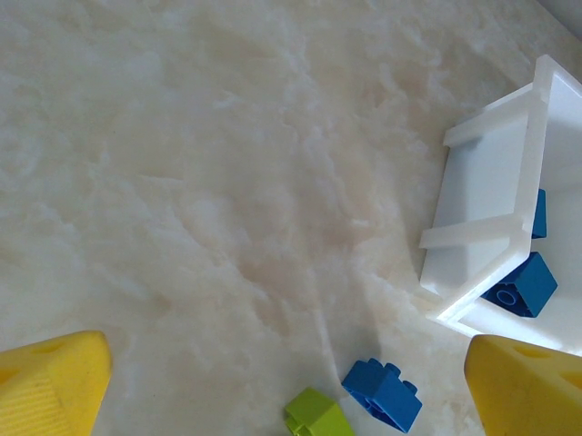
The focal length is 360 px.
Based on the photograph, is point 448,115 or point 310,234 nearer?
point 310,234

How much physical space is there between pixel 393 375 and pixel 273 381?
68 mm

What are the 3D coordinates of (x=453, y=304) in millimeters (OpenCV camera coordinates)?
(100, 50, 212)

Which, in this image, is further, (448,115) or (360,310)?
(448,115)

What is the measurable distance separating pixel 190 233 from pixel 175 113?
7.1 centimetres

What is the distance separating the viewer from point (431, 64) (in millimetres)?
302

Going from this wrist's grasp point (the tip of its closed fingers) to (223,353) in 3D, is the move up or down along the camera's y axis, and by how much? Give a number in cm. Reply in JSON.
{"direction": "down", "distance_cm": 3.8}

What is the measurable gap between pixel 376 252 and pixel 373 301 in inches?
1.29

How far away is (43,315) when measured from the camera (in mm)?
166

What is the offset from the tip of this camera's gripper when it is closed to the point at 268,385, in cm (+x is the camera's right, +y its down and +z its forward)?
(-1.0, 5.9, 10.8)

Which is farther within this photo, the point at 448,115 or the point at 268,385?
the point at 448,115

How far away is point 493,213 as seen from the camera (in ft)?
0.722

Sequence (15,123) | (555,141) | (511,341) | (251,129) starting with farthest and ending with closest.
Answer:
(555,141) → (251,129) → (15,123) → (511,341)

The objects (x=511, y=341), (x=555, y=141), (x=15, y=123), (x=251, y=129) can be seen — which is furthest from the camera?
(x=555, y=141)

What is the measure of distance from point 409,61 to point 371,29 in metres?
0.041

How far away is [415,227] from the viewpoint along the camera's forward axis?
0.265 meters

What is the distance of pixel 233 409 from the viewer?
192mm

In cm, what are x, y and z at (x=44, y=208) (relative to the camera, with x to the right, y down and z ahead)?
(-11.8, -0.6, 17.3)

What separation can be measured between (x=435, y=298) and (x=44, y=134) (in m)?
0.265

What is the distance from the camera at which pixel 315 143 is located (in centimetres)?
24.2

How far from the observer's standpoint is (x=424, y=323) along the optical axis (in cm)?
25.3

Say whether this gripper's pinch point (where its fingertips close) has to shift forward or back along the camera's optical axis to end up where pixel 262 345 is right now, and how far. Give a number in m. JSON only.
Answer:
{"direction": "forward", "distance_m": 0.111}

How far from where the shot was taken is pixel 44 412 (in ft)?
0.230

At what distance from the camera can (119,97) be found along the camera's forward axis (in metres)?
0.196

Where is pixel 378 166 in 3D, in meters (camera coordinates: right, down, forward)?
(0.068, -0.040, 0.261)

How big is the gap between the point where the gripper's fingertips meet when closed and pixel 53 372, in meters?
0.053

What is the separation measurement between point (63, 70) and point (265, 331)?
0.180m
